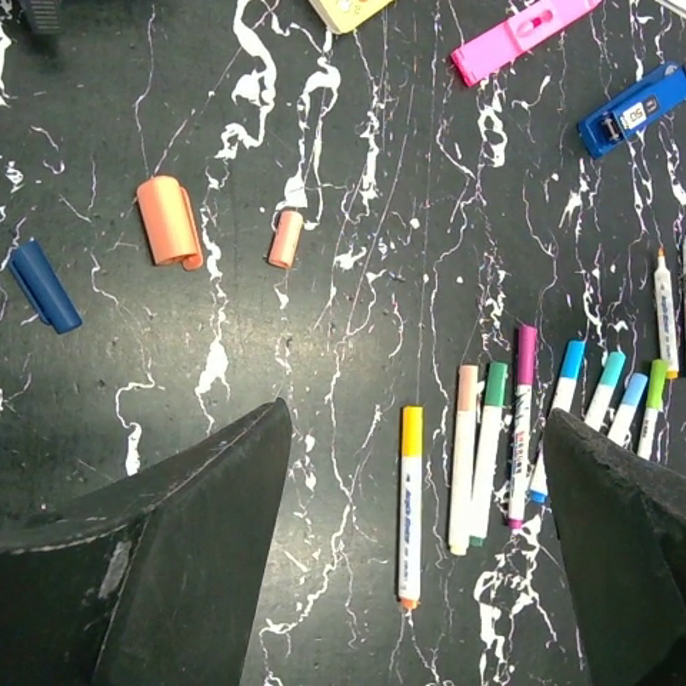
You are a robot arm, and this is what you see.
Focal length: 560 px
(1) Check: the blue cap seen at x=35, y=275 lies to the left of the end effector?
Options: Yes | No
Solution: Yes
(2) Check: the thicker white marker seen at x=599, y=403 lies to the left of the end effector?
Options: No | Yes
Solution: No
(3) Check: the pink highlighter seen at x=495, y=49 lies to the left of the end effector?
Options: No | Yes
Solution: No
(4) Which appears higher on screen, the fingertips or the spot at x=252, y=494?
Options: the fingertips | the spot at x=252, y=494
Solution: the fingertips
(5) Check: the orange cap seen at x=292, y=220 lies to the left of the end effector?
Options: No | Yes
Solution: Yes
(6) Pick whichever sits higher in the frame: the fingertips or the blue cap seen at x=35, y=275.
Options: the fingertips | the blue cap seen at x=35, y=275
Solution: the blue cap seen at x=35, y=275
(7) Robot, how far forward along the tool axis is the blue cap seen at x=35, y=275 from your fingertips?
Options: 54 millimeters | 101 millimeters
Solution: 101 millimeters
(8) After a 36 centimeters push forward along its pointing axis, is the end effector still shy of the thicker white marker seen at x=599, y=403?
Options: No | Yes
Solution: No
